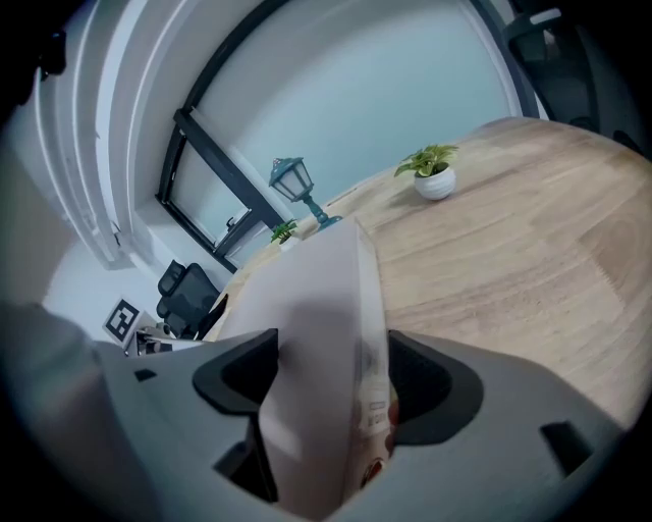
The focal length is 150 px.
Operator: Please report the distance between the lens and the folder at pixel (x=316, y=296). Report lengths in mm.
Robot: 107
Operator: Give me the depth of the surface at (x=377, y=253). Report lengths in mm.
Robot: 200
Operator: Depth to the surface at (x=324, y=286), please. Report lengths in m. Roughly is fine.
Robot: 0.11
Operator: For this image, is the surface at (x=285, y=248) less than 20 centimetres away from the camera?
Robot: nope
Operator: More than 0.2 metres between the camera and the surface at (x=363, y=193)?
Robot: yep
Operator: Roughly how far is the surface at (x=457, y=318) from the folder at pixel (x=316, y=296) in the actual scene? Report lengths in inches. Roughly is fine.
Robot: 4
